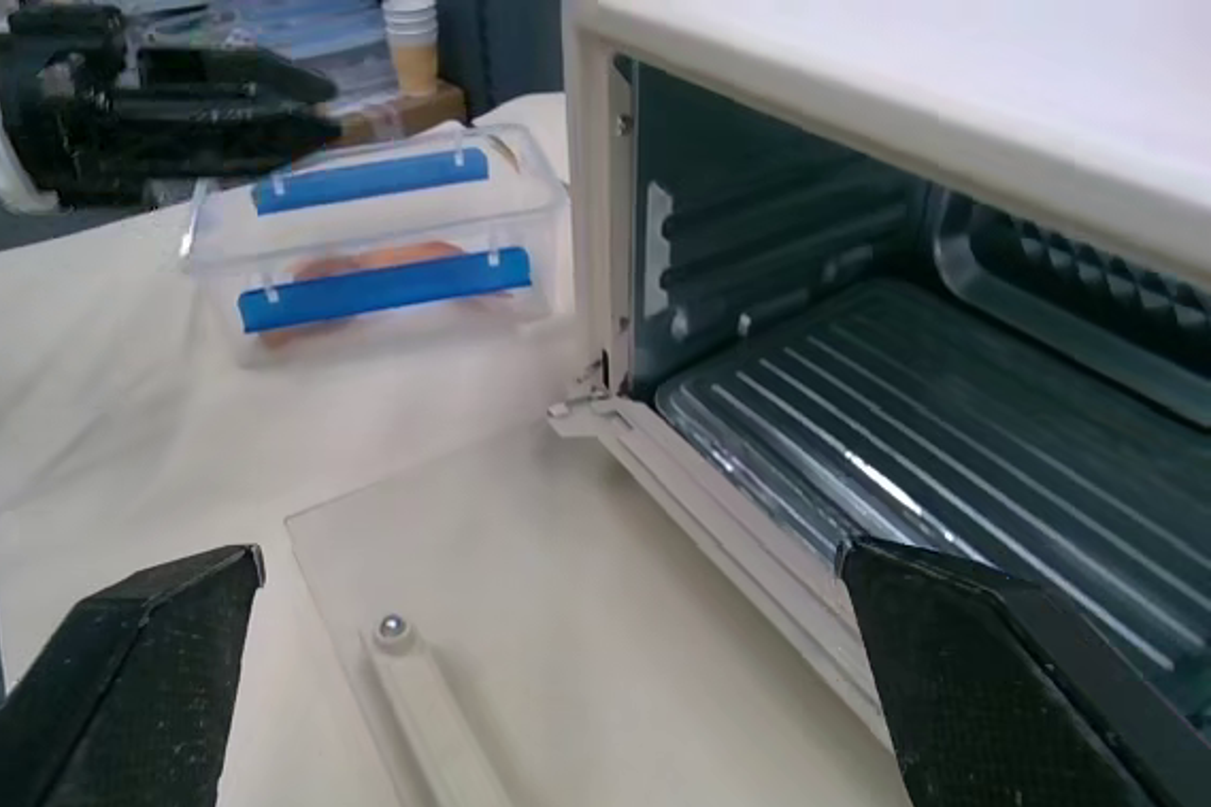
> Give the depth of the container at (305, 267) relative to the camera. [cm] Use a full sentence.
In camera coordinates, the container at (305, 267) has a depth of 41.3 centimeters.
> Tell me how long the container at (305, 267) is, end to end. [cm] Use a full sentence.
The longest visible dimension of the container at (305, 267) is 18.5 centimeters.
